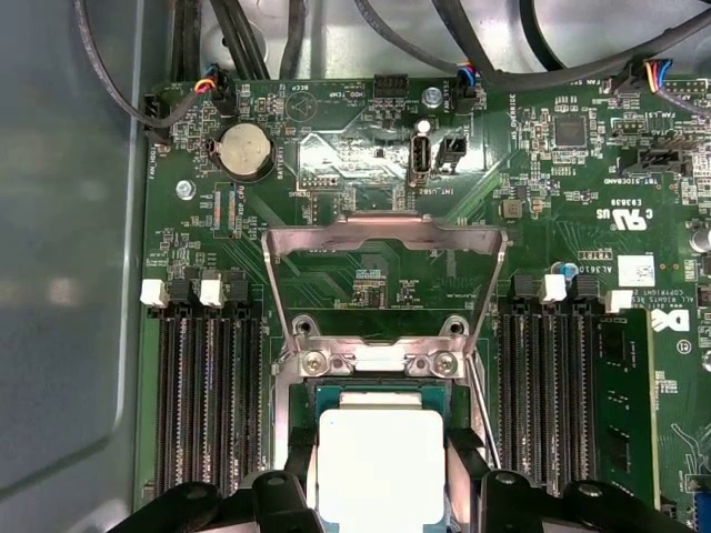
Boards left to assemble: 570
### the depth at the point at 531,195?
164 millimeters.

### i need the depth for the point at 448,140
157 millimeters.

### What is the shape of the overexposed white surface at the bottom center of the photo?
Roughly square, with rounded corners

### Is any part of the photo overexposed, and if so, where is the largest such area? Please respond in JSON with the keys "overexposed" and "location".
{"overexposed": true, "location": "bottom center"}

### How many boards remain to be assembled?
570 boards

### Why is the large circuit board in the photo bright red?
It is not red; it is green.

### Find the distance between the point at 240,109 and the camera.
171 millimeters.

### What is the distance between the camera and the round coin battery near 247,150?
163 millimeters.

